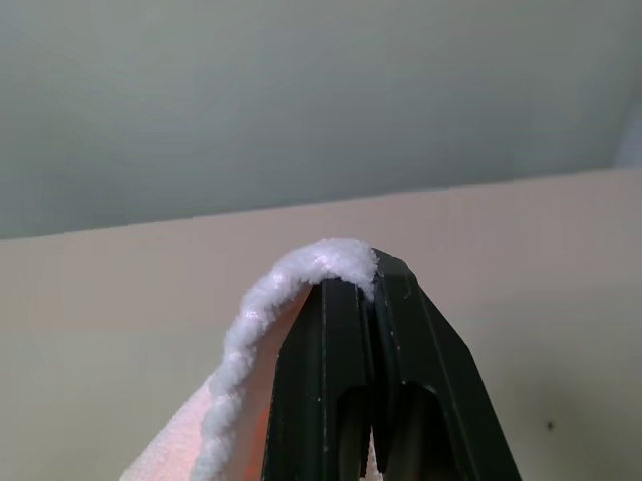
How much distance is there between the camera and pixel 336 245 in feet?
0.285

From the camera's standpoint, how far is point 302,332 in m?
0.069

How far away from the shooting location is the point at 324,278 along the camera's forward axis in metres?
0.079

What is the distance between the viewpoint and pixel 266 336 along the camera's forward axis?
88 millimetres

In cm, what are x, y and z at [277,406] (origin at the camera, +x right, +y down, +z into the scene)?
(-0.7, 2.6, 6.0)

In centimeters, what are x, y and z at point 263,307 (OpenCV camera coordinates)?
(-1.3, 1.5, 8.6)

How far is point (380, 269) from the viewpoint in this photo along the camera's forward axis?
0.263 ft

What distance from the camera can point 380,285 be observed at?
0.076 metres

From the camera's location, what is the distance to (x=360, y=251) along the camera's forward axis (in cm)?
8.4

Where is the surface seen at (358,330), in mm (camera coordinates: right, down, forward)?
(6, 16, 66)

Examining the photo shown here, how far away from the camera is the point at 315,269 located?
81mm

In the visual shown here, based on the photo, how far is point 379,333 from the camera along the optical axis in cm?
7.0
